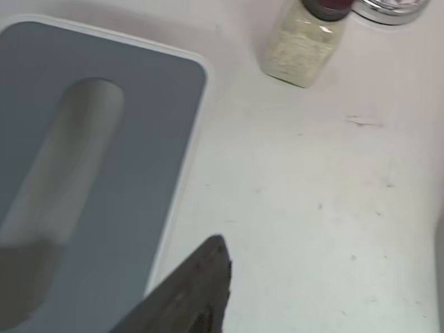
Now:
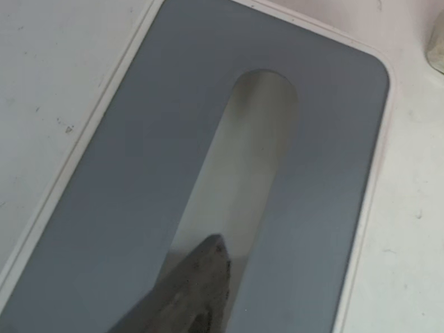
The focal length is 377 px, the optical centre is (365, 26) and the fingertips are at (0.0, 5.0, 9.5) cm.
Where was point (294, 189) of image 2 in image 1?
[118, 171]
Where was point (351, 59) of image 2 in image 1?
[171, 64]
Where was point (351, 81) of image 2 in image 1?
[171, 80]
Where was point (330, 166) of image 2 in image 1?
[151, 148]
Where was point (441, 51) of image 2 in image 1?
[266, 58]
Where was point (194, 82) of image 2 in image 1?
[27, 90]
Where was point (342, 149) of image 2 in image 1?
[165, 128]
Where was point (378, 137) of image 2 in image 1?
[195, 120]
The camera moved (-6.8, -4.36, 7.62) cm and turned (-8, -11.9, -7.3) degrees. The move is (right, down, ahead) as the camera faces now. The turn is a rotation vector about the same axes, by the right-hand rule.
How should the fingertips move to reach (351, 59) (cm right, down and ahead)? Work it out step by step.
Same point in image 1: (171, 64)
Lens distortion: small
Corrected for the turn = (171, 64) rotated by (8, 11.9, 7.3) degrees = (262, -8)
Shift in x = 262 - 351 = -89 px
Pixels from centre = 262 - 365 = -103 px
Depth = (focal length * move right - pixels from centre * move ahead) / shift = (377 * (-6.8) - (-103) * 7.62) / (-89) = (-2563.6 - (-784.86)) / (-89) = -1778.74 / (-89) = 20.0 cm
Right of the camera: about -0.8 cm
Down from the camera: about 1.6 cm
From the fingertips = (right, down, depth) - fingertips = (-0.8, 1.6, 20.0) - (0.0, 5.0, 9.5) = (-0.8, -3.4, 10.5) cm
If I closed now, would that point be between the fingertips? no
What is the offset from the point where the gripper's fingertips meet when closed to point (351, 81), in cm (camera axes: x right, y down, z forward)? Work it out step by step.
Same point in image 1: (171, 80)
Lens distortion: small
Corrected for the turn = (171, 80) rotated by (8, 11.9, 7.3) degrees = (261, 7)
Shift in x = 261 - 351 = -90 px
Pixels from centre = 261 - 365 = -104 px
Depth = (focal length * move right - pixels from centre * move ahead) / shift = (377 * (-6.8) - (-104) * 7.62) / (-90) = (-2563.6 - (-792.48)) / (-90) = -1771.12 / (-90) = 19.7 cm
Right of the camera: about -0.7 cm
Down from the camera: about 2.7 cm
From the fingertips = (right, down, depth) - fingertips = (-0.7, 2.7, 19.7) - (0.0, 5.0, 9.5) = (-0.7, -2.3, 10.2) cm
If I closed now, would that point be between the fingertips? no
